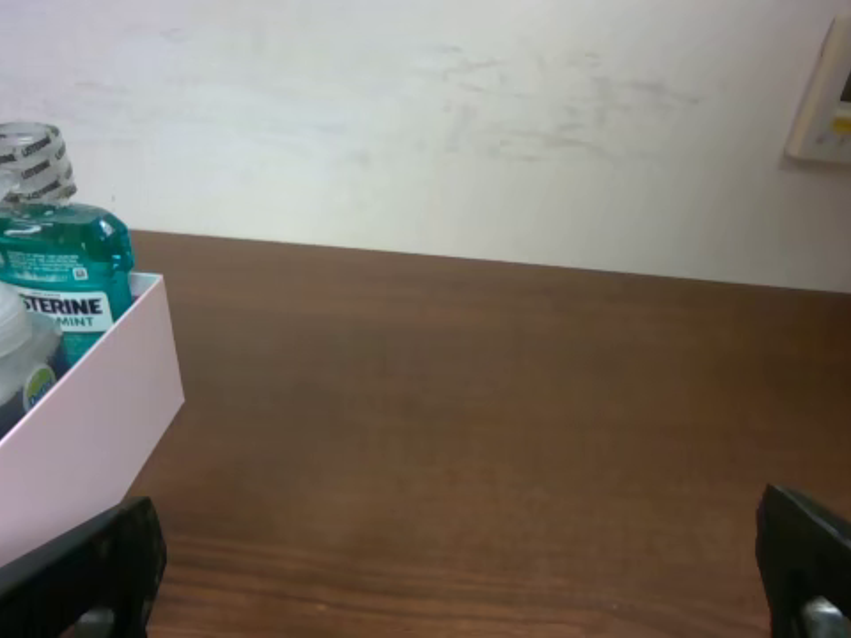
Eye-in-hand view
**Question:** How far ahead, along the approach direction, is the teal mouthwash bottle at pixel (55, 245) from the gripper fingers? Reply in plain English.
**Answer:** Roughly 20.3 cm.

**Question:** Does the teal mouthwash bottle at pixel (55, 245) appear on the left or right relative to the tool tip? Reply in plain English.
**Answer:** Hmm, left.

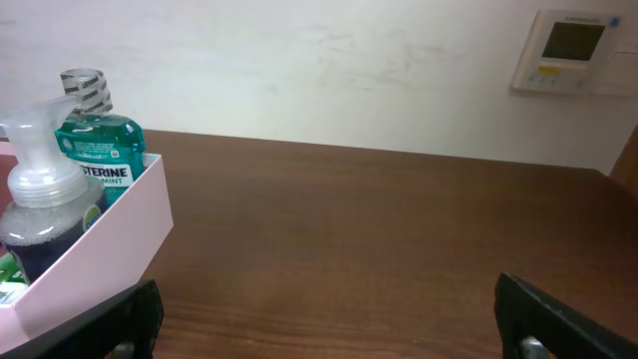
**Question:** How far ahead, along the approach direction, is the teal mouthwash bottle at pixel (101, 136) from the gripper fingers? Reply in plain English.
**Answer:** Roughly 20.4 cm.

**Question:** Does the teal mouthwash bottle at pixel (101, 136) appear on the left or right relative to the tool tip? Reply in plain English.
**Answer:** Hmm, left.

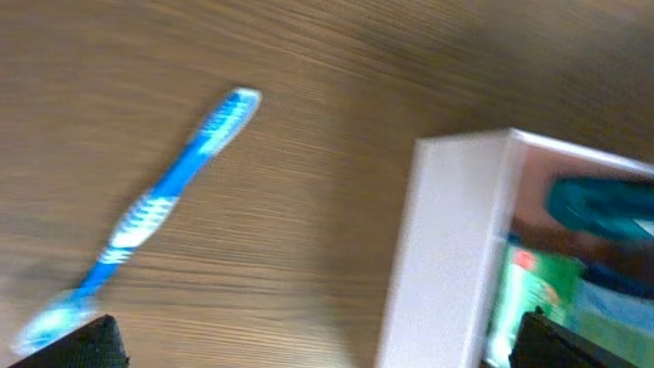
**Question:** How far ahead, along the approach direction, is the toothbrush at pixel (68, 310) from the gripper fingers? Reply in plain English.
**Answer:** Roughly 10.9 cm.

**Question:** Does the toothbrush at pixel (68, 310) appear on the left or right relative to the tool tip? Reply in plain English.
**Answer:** Hmm, left.

